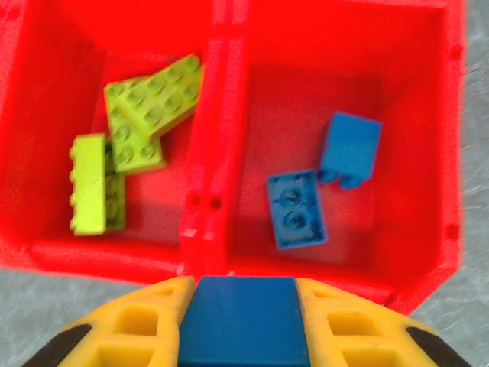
Question: If a portrait-mode effect kept the foreground crisp and blurred the background, which of the blue lego @ (243, 321) or the blue brick @ (298, 219) would end up blurrier?
a: the blue brick b: the blue lego
Answer: a: the blue brick

Question: Suppose someone insists the blue lego @ (243, 321) is not closer to the camera than the blue brick @ (298, 219). Are they wrong or right?
a: wrong b: right
Answer: a: wrong

